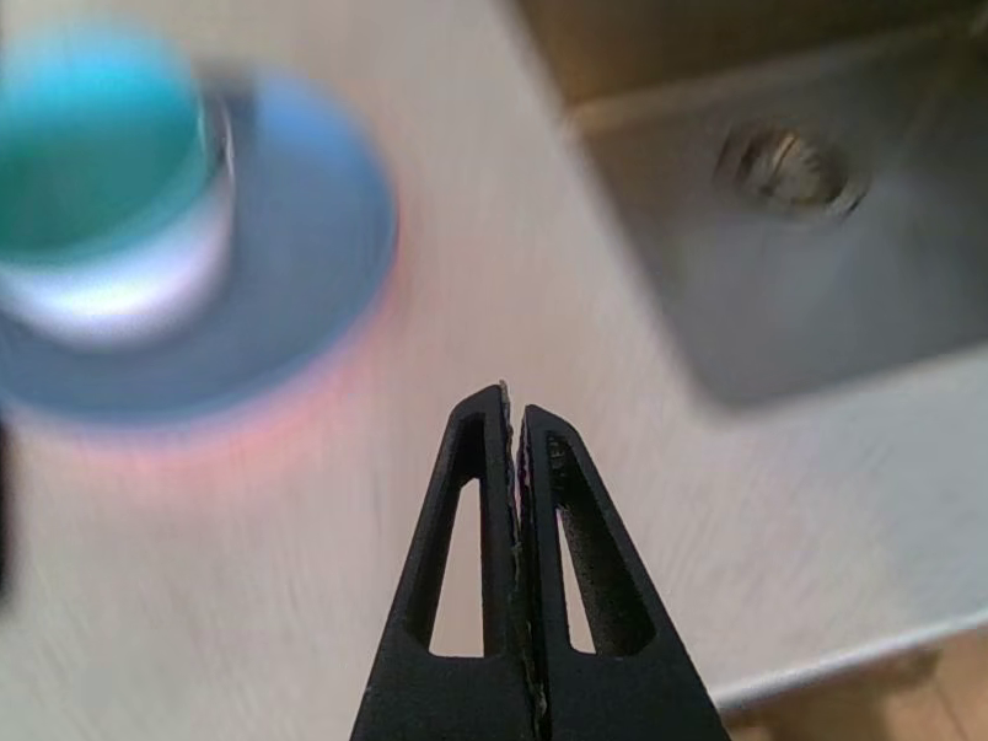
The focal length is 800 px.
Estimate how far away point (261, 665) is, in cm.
29.9
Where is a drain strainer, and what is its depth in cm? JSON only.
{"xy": [789, 170], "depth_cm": 64.2}
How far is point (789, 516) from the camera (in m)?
0.31
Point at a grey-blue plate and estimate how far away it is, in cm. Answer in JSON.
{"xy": [313, 194], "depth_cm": 37.6}
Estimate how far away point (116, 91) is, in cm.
34.7
